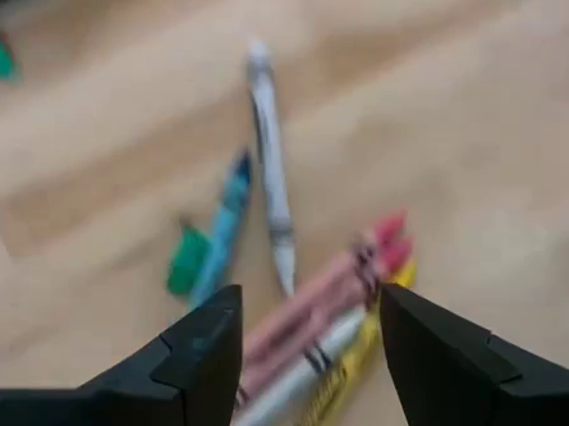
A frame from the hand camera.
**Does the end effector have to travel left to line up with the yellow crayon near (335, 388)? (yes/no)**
no

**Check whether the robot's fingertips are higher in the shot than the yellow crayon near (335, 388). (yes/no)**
Yes.

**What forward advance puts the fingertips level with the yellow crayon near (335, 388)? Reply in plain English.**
Looks like 2.1 centimetres.

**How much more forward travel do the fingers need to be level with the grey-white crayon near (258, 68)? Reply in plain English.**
It's 7.2 centimetres.

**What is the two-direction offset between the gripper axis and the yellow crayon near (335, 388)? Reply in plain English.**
Aligning the claw with the yellow crayon near (335, 388) in the gripper's own frame takes 1.0 centimetres right and 4.5 centimetres down.

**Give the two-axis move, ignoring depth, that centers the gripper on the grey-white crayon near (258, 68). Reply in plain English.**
The move is 1.7 centimetres left and 6.1 centimetres up.

